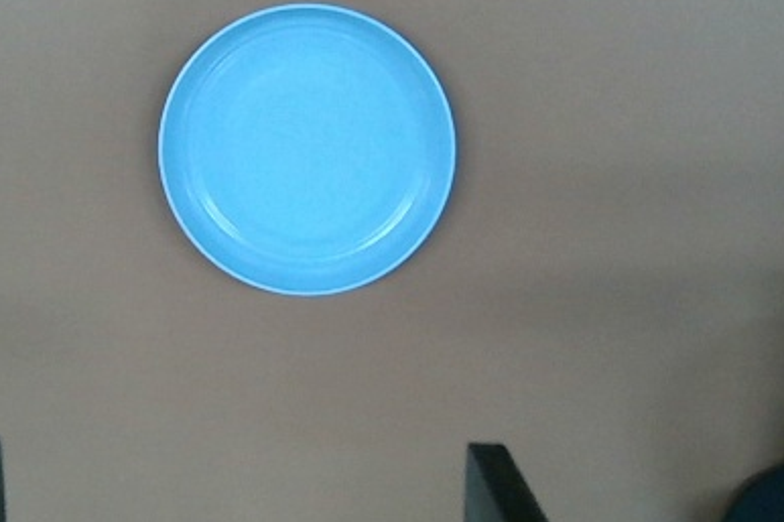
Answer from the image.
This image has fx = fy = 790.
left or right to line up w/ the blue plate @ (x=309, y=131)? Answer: right
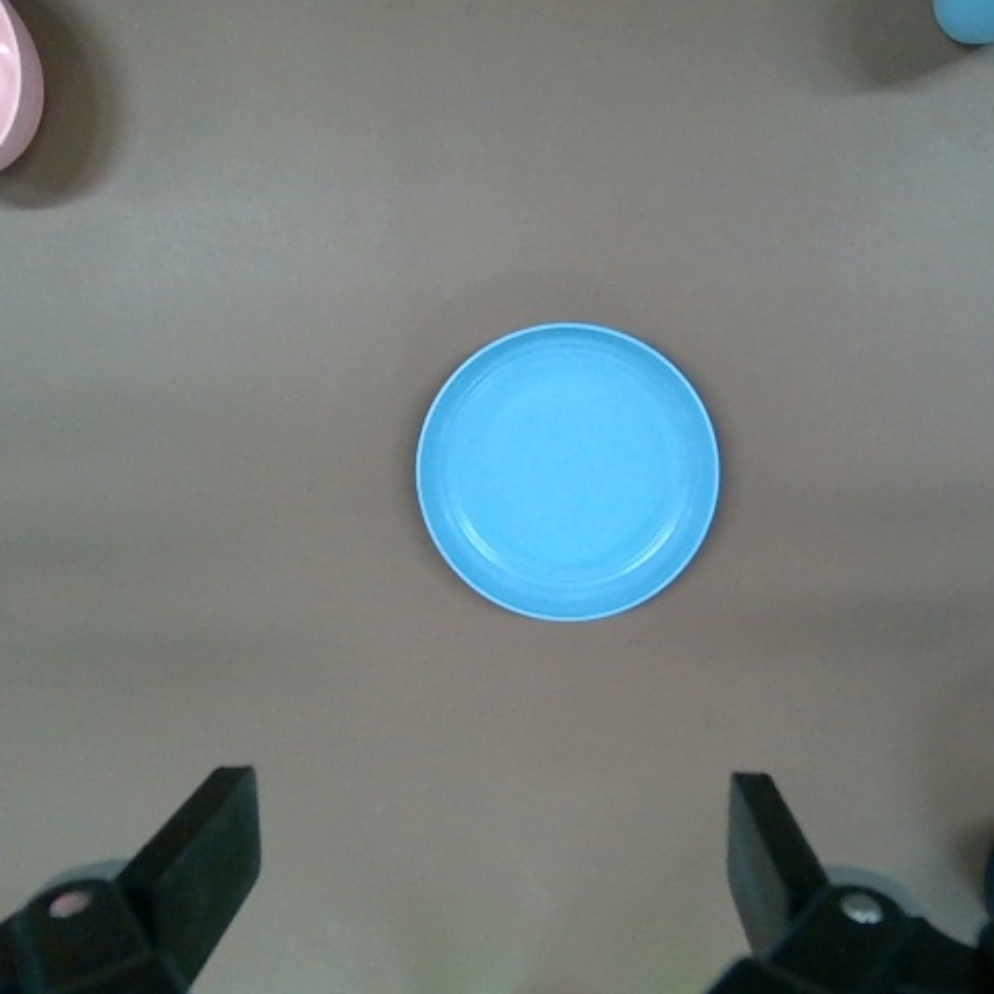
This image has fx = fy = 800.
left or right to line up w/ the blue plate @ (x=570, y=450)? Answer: right
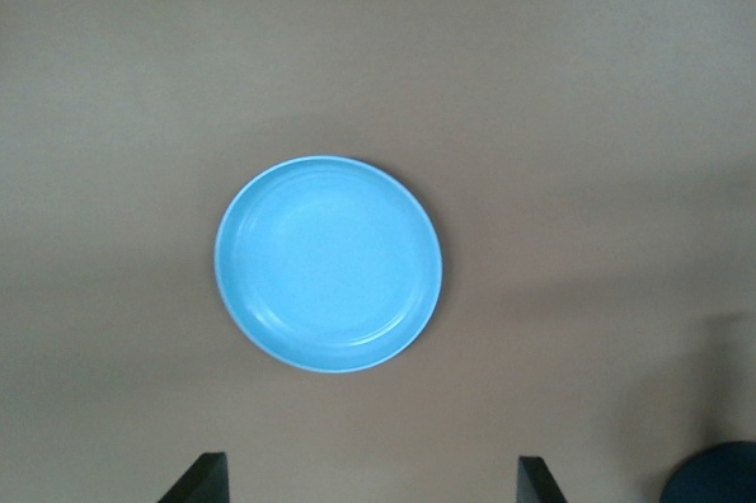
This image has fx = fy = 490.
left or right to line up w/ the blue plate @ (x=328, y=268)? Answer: left
